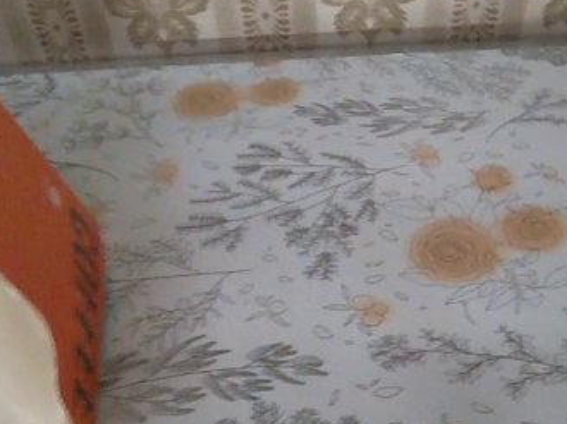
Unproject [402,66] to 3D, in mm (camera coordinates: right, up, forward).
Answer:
(75, 91, 420)

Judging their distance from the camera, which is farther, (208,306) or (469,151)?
(469,151)

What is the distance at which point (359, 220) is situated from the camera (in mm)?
326

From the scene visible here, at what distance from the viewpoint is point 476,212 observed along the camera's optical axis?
1.062ft

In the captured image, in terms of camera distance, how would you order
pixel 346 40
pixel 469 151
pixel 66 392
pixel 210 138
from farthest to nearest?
pixel 346 40 → pixel 210 138 → pixel 469 151 → pixel 66 392

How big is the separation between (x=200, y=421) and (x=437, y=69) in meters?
0.264

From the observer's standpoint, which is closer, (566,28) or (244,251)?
(244,251)

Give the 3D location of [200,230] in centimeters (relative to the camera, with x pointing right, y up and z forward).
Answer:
(-4.0, -0.9, 33.0)

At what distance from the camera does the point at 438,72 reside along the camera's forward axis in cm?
41.2

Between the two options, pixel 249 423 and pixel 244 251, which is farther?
pixel 244 251

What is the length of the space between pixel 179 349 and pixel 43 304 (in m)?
0.070

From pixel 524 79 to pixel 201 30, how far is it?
0.217 m

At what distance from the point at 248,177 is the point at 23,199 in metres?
0.134

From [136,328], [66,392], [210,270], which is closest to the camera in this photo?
[66,392]

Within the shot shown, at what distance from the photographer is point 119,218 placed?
34.1 centimetres

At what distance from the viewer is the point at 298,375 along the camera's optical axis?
10.49 inches

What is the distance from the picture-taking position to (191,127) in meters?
0.391

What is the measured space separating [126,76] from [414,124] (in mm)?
185

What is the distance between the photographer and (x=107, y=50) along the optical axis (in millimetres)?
482

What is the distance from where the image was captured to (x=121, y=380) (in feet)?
0.892

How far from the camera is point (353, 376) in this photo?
10.37 inches

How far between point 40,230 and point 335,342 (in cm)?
12.3

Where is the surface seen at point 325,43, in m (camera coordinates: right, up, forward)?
(0.030, 0.117, 0.473)
